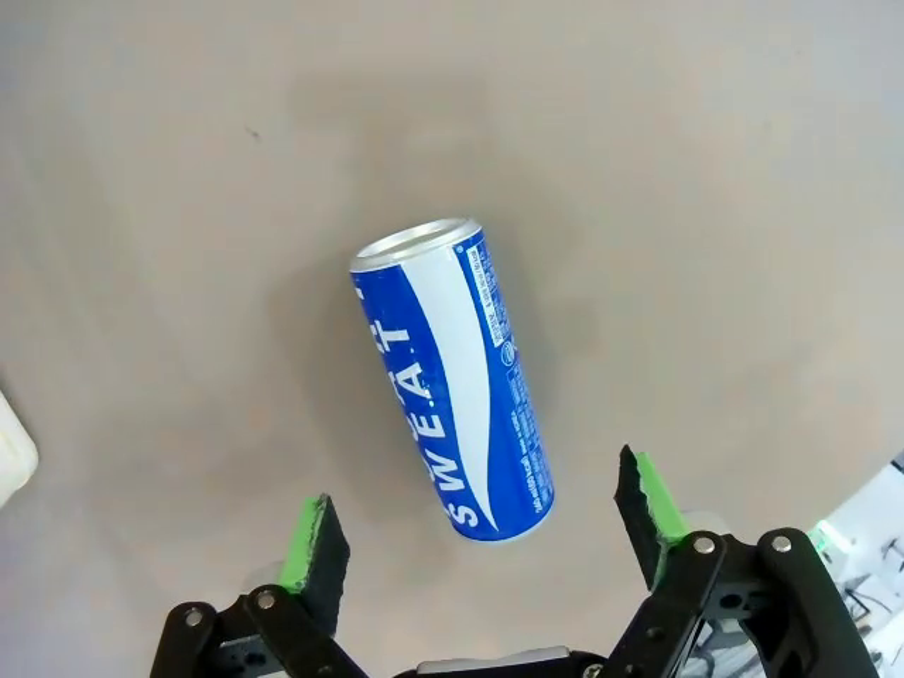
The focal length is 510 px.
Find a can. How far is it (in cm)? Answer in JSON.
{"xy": [425, 281], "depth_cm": 16.5}
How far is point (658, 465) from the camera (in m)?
0.276
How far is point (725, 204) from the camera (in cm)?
23.3
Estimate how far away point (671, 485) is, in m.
0.284
